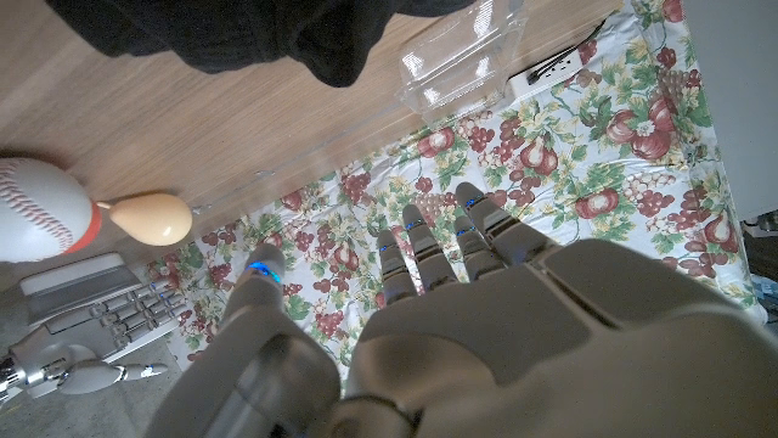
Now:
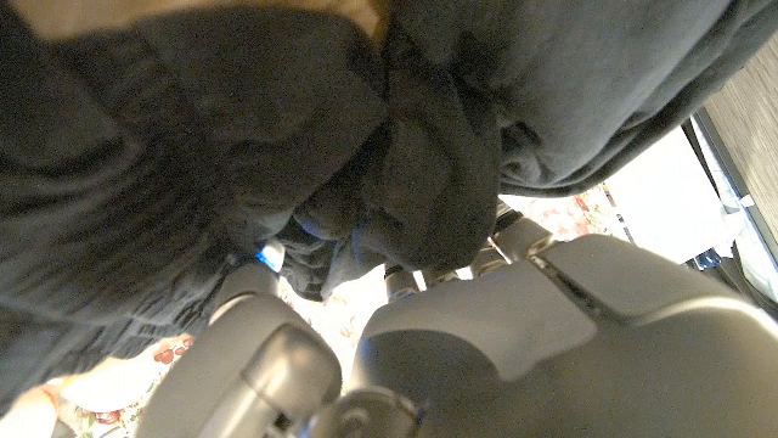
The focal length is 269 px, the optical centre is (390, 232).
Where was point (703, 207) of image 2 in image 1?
out of view
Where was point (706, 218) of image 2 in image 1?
out of view
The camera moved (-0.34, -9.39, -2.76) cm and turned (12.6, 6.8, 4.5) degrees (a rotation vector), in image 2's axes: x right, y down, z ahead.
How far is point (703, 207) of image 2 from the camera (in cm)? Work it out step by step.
In image 1: out of view, so can't triangulate
Depth ≈ 164.2 cm
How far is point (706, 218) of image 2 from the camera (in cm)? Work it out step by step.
In image 1: out of view, so can't triangulate
Depth ≈ 164.4 cm
